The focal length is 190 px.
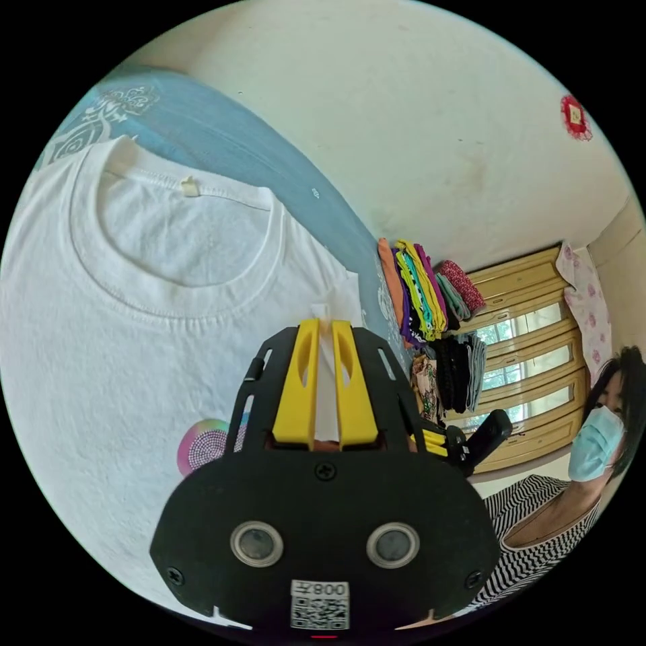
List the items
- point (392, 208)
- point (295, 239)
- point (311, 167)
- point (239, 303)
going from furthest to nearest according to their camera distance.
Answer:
point (392, 208) > point (311, 167) > point (295, 239) > point (239, 303)

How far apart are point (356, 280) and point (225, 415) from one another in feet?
1.170

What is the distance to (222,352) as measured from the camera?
14.2 cm

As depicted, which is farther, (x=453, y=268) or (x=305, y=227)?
(x=453, y=268)

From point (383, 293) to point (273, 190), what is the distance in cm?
50.8

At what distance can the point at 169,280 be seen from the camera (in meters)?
0.110

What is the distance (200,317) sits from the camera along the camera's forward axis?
130 mm

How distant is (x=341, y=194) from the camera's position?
1.748ft

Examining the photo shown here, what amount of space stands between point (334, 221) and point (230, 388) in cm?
41.7

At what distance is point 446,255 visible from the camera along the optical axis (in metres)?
1.088

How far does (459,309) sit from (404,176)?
912 mm

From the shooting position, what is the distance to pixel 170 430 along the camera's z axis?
3.64 inches

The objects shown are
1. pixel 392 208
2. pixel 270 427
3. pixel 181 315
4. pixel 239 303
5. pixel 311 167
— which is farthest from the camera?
pixel 392 208

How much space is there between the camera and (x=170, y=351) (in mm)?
106

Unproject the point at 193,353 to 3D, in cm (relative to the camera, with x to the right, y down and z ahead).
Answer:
(-9.9, 1.8, 12.1)

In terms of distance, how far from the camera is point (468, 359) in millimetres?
943

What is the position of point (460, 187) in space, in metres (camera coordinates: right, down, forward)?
(0.528, -0.555, 0.502)

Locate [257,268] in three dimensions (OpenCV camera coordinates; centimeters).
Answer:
(-7.2, -6.5, 18.7)

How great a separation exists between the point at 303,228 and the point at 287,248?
0.223 ft

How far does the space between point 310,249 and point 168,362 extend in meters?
0.243

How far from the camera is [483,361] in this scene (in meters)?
0.878

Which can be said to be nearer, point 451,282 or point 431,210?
point 431,210

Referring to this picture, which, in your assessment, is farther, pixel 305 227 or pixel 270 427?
pixel 305 227
